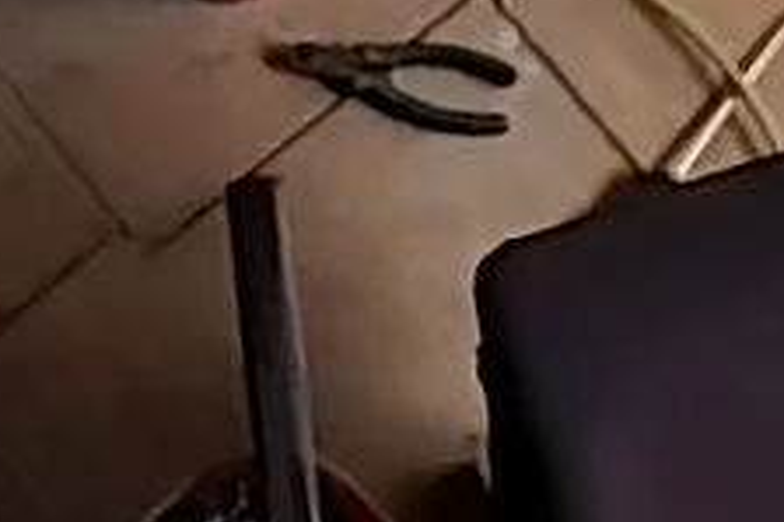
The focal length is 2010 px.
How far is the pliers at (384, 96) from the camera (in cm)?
138.1
